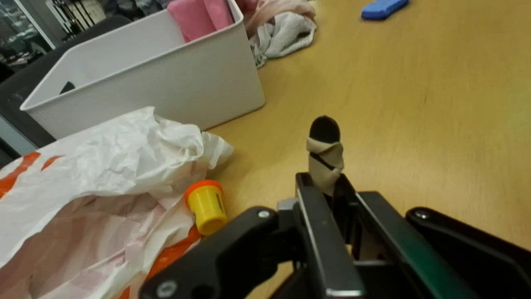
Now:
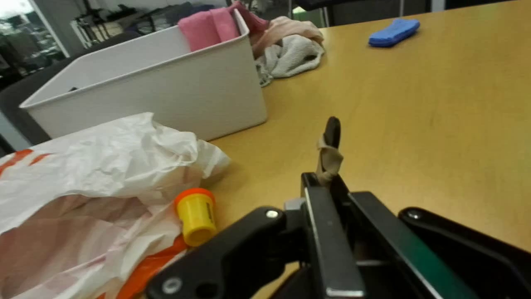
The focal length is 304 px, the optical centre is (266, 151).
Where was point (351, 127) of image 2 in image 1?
[348, 107]
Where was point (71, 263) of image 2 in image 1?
[91, 259]
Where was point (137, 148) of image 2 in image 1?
[144, 145]
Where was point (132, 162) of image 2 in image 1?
[141, 160]
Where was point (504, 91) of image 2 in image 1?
[496, 64]
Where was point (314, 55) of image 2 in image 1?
[307, 31]
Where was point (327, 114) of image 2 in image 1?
[324, 95]
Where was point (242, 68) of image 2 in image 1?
[239, 56]
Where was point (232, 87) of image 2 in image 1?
[228, 75]
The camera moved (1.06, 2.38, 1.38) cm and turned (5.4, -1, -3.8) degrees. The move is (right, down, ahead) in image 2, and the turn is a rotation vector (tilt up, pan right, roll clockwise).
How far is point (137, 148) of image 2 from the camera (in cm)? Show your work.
Same point in image 1: (144, 145)
Lens distortion: small
With the camera's turn undone = (144, 145) rotated by (-5.4, 1, 3.8) degrees = (150, 166)
Parallax in y = 166 - 148 = 18 px
Pixels from centre = 166 - 151 = 15 px
Depth = (focal length · move down - pixels from centre · move ahead) / parallax = (304 · 2.38 - 15 · 1.38) / 18 = (723.52 - 20.7) / 18 = 702.82 / 18 = 39.0 cm
